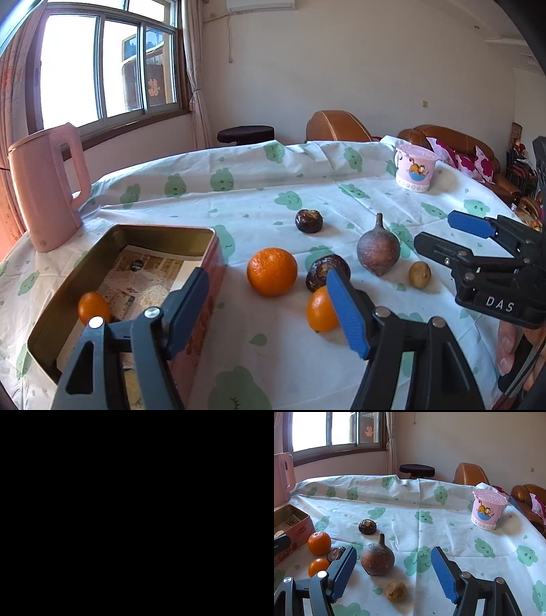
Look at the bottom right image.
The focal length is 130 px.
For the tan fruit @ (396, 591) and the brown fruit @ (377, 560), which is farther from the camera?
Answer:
brown fruit
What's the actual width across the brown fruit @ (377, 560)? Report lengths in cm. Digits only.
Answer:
4.7
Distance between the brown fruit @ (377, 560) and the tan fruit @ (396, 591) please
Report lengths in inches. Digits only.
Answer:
1.9
